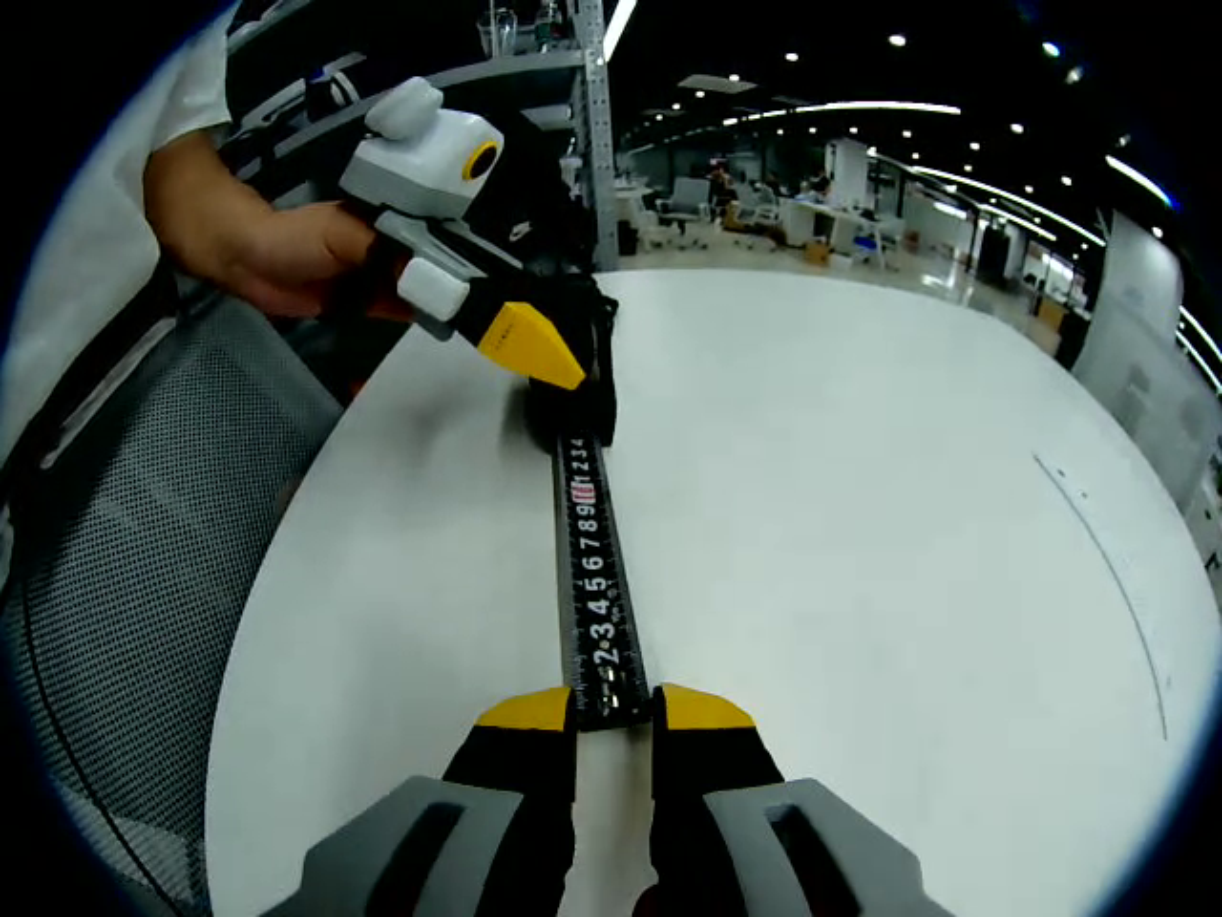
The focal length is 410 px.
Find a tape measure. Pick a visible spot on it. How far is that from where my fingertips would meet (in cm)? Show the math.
Where the fingertips would meet: at (628, 669), depth ≈ 12.5 cm
Tape measure: at (604, 667), depth ≈ 11.5 cm
Forward = object depth − fingertip depth = 11.5 − 12.5 = -1.0 cm
Right of the fingertips ≈ -0.8 cm
Down from the fingertips ≈ -0.6 cm
Straight-line distance = √(forward² + right² + down²) = √((-1.0)² + (-0.8)² + (-0.6)²) = 1.4 cm
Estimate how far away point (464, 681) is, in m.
0.14
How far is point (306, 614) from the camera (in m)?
0.16
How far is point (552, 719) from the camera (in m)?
0.08
